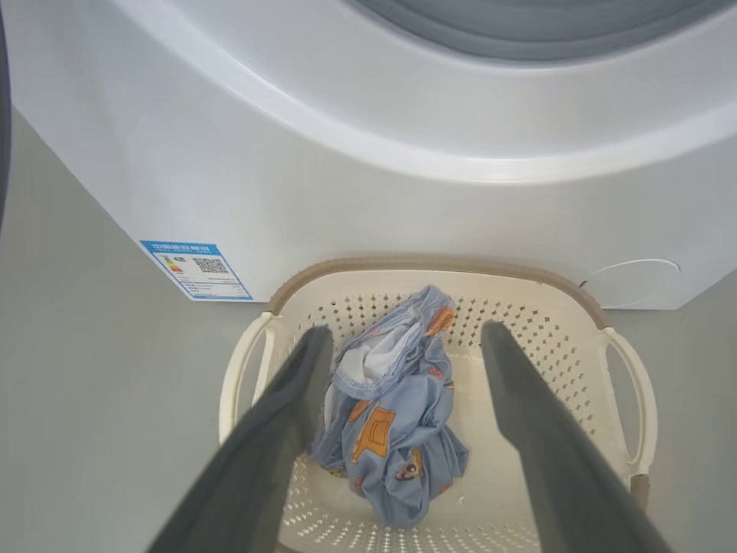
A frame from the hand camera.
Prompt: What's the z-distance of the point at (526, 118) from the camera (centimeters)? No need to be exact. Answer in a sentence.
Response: The depth of the point at (526, 118) is 23 cm.

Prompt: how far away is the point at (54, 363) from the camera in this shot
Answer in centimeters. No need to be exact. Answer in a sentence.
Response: Along the camera's viewing axis, the point at (54, 363) is 43 cm out.

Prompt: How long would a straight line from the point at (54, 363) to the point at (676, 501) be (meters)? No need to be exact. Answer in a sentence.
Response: In the real scene, the point at (54, 363) and the point at (676, 501) are separated by 0.65 m, point to point.

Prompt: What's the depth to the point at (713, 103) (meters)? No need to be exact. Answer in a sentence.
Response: The point at (713, 103) lies at roughly 0.20 m from the camera.

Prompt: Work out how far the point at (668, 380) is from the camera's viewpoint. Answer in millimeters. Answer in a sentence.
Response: The camera is separated from the point at (668, 380) by 384 mm.

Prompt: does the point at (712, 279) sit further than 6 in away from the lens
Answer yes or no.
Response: yes

